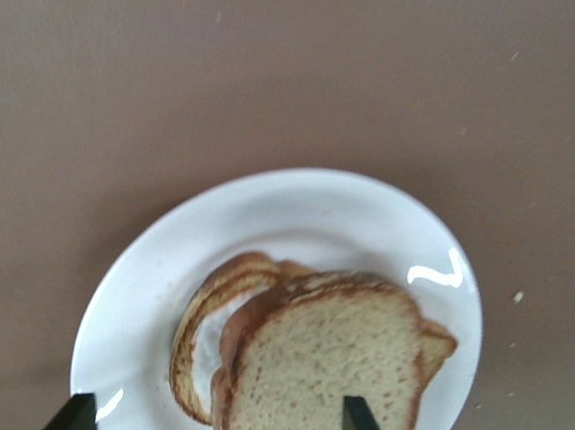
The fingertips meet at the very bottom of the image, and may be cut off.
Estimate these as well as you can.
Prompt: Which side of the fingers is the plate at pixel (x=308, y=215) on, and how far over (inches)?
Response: 1.5 right

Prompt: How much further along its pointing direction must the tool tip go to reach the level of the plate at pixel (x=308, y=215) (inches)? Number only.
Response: 2.5

